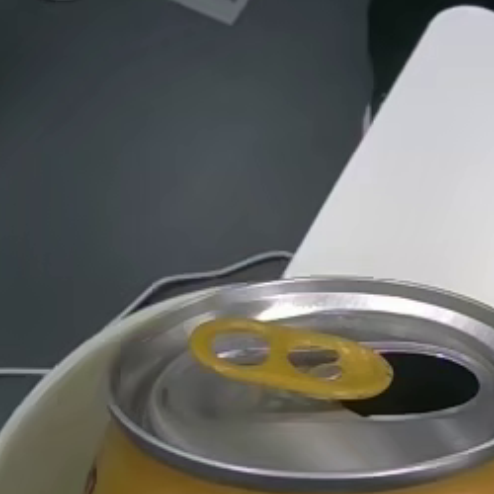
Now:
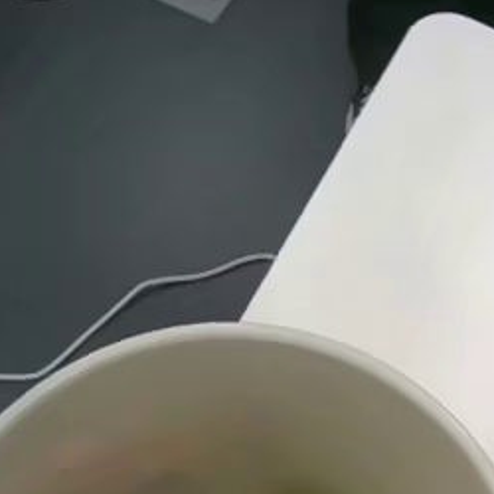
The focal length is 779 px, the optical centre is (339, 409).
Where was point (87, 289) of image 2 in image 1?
[106, 286]
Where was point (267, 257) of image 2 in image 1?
[284, 255]
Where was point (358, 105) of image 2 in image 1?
[375, 106]
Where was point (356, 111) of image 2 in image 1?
[374, 112]
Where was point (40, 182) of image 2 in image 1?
[60, 181]
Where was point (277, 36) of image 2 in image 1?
[294, 37]
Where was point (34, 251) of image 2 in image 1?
[53, 249]
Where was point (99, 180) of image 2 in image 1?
[118, 179]
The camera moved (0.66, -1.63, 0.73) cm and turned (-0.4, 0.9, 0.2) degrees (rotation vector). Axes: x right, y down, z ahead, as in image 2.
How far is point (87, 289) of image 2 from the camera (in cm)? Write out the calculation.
Match in image 1: (106, 286)
Lens distortion: small
Corrected for the turn = (106, 286) rotated by (0.4, -0.9, -0.2) degrees = (92, 281)
Parallax in y = 281 - 289 = -8 px, too small to triangulate
Estimated depth ~ 137.5 cm
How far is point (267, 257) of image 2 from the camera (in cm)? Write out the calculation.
Match in image 1: (284, 255)
Lens distortion: small
Corrected for the turn = (284, 255) rotated by (0.4, -0.9, -0.2) degrees = (271, 249)
Parallax in y = 249 - 257 = -8 px, too small to triangulate
Estimated depth ~ 142.2 cm
